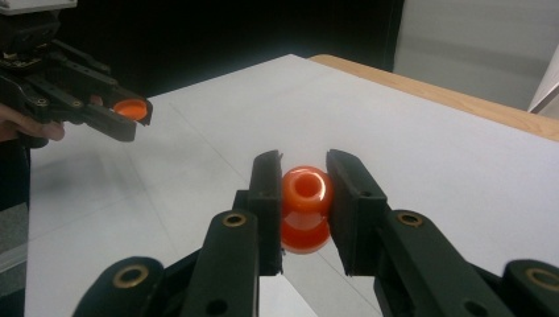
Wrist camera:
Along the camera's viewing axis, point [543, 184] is 10.4 inches out.
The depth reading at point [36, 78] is 9.2 inches.
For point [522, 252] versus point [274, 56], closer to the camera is point [522, 252].
